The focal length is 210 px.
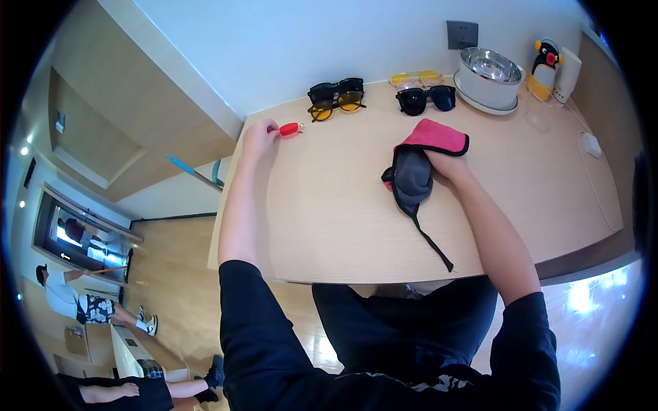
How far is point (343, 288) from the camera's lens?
0.700 meters

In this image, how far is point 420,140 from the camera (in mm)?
319

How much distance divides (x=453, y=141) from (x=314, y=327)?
111.5 centimetres

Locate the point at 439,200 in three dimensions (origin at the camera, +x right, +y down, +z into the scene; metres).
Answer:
(0.194, -0.007, 0.329)

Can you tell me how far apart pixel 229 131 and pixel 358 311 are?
0.695 meters

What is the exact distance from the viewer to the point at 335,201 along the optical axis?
392 mm

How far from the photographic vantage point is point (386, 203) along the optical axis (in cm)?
35.8

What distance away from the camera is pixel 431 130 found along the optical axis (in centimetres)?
30.7

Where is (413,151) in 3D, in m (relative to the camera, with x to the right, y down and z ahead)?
(0.150, -0.092, 0.337)

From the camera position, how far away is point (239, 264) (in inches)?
11.47

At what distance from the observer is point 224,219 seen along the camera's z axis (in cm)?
33.5

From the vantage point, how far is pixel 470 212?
0.918ft

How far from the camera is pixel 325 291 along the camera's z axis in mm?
669

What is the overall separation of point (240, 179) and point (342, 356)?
568mm

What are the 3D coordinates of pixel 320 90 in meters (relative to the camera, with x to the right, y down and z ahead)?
(-0.019, -0.291, 0.485)
